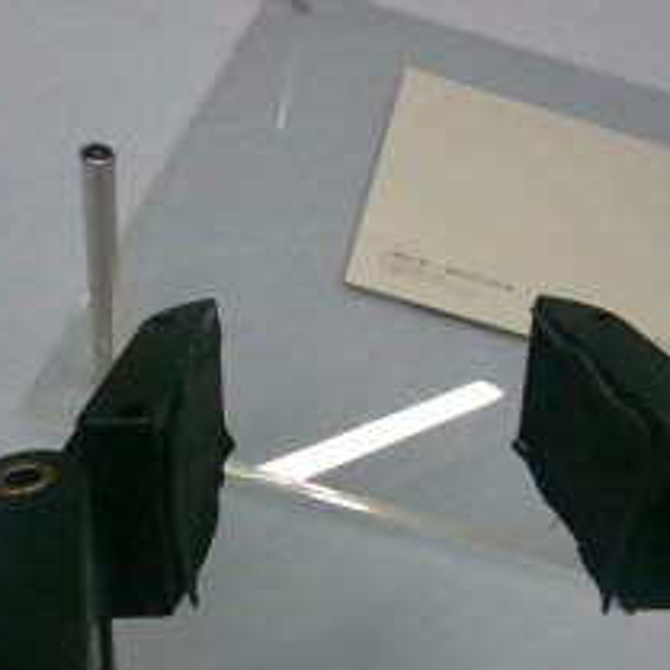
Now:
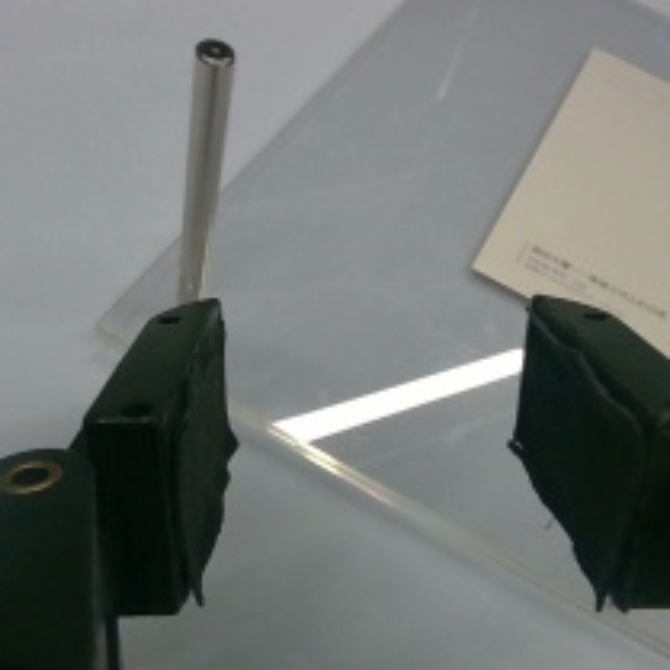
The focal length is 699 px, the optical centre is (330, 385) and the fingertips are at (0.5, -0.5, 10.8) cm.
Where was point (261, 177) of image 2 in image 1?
[146, 235]
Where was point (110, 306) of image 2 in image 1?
[38, 372]
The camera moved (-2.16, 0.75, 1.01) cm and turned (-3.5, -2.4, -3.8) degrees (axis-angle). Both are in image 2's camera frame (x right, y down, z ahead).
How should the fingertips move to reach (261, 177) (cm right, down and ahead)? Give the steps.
Match in image 1: (146, 235)
Lens distortion: small
With the camera's turn undone = (146, 235) rotated by (3.5, 2.4, 3.8) degrees = (186, 180)
Disparity in x = 186 − 261 = -75 px
Pixels from centre = 186 − 330 = -144 px
Depth = (focal length × move right − pixels from centre × move ahead) / disparity = (699 × (-2.16) − (-144) × 1.01) / (-75) = (-1509.84 − (-145.44)) / (-75) = -1364.4 / (-75) = 18.2 cm
Right of the camera = (x − centre x) × depth / focal length = (261 − 330) × 18.2 / 699 = -1.8 cm
Down from the camera = (y − centre y) × depth / focal length = (177 − 385) × 18.2 / 699 = -5.4 cm
Offset = (right, down, depth) − fingertips = (-1.8, -5.4, 18.2) − (0.5, -0.5, 10.8) = (-2.3, -4.9, 7.4) cm
If I closed now, would that point be between the fingertips? no
